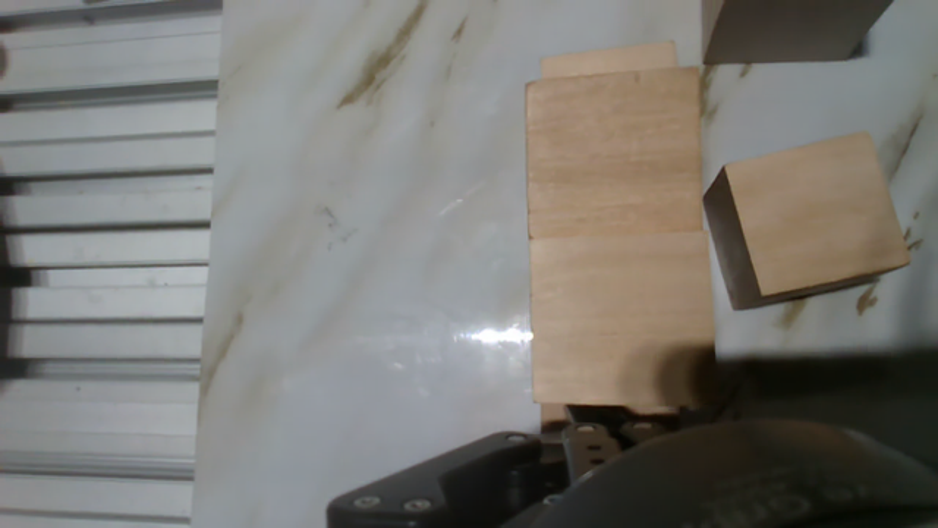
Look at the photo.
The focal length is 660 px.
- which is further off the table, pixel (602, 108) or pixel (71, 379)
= pixel (602, 108)
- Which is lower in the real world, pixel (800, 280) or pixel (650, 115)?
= pixel (800, 280)
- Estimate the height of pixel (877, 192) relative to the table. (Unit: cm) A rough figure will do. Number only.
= 5
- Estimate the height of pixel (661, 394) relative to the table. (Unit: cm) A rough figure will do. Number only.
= 10
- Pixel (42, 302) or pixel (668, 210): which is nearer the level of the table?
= pixel (42, 302)
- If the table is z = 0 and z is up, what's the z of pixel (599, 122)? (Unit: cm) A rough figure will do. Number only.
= 10
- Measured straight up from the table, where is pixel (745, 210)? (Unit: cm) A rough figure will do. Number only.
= 5
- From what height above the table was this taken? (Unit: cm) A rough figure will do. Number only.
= 29
